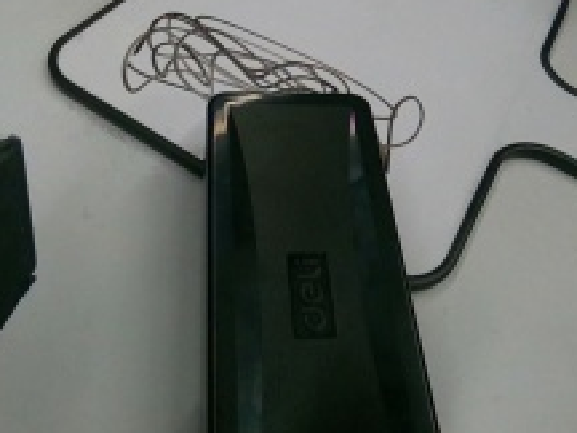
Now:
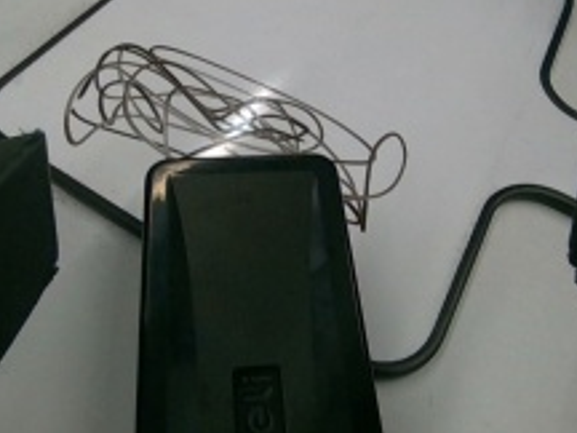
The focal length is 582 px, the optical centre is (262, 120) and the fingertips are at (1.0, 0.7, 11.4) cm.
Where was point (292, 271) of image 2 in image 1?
[334, 182]
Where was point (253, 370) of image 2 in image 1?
[304, 255]
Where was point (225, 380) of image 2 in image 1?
[281, 261]
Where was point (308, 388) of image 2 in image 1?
[351, 270]
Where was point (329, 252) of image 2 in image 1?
[365, 169]
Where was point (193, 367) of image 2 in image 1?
[253, 250]
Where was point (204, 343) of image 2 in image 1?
[262, 232]
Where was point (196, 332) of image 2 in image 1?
[255, 224]
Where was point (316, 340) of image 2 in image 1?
[356, 234]
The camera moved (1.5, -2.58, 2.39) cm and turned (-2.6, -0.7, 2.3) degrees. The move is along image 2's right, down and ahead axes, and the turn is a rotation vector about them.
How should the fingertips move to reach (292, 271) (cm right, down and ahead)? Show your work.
Match in image 1: (334, 182)
Lens distortion: small
With the camera's turn undone = (334, 182) rotated by (2.6, 0.7, -2.3) degrees = (343, 152)
Shift in y = 152 - 271 = -119 px
Pixels from centre = 152 - 120 = 32 px
Depth = (focal length * move down - pixels from centre * move ahead) / shift = (582 * (-2.58) - 32 * 2.39) / (-119) = (-1501.56 - 76.48) / (-119) = -1578.04 / (-119) = 13.3 cm
Right of the camera = (x - centre x) * depth / focal length = (292 - 262) * 13.3 / 582 = 0.7 cm
Down from the camera = (y - centre y) * depth / focal length = (271 - 120) * 13.3 / 582 = 3.5 cm
Offset = (right, down, depth) - fingertips = (0.7, 3.5, 13.3) - (1.0, 0.7, 11.4) = (-0.3, 2.8, 1.9) cm
If I closed now, would that point be between the fingertips? no
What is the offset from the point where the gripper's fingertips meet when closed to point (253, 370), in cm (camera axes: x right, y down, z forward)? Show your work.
Match in image 1: (304, 255)
Lens distortion: small
With the camera's turn undone = (304, 255) rotated by (2.6, 0.7, -2.3) degrees = (316, 226)
Shift in y = 226 - 370 = -144 px
Pixels from centre = 226 - 120 = 106 px
Depth = (focal length * move down - pixels from centre * move ahead) / shift = (582 * (-2.58) - 106 * 2.39) / (-144) = (-1501.56 - 253.34) / (-144) = -1754.9 / (-144) = 12.2 cm
Right of the camera = (x - centre x) * depth / focal length = (253 - 262) * 12.2 / 582 = -0.2 cm
Down from the camera = (y - centre y) * depth / focal length = (370 - 120) * 12.2 / 582 = 5.2 cm
Offset = (right, down, depth) - fingertips = (-0.2, 5.2, 12.2) - (1.0, 0.7, 11.4) = (-1.2, 4.5, 0.8) cm
If I closed now, would that point be between the fingertips? no
